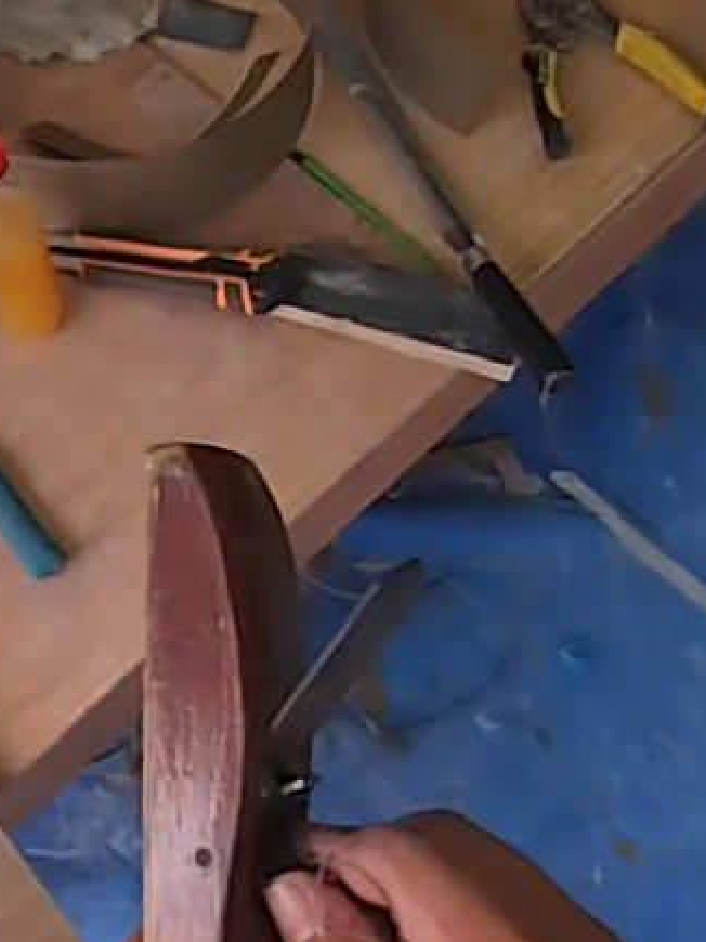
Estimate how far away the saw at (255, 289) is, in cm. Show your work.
Endpoints: (47, 239), (518, 359)
Actual span ≈ 34.0 cm
Span in pixels = sqrt((518 - 47)^2 + (359 - 239)^2) = 486 px
Focal length ≈ 1270 px
Distance from the camera = focal length * actual span / span in pixels = 1270 * 34.0 / 486 = 88.8 cm
